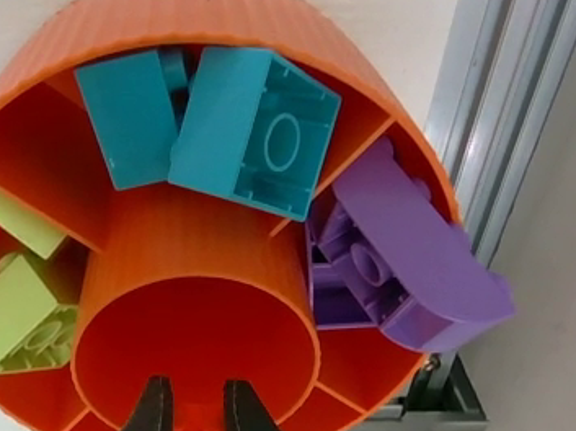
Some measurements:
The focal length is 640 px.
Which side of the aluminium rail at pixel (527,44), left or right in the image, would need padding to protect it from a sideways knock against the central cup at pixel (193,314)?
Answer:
left
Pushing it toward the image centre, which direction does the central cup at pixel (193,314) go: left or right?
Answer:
right
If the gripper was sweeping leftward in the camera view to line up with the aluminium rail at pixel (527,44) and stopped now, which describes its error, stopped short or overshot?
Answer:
overshot
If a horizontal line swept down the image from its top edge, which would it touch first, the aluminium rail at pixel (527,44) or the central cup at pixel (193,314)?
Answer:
the aluminium rail
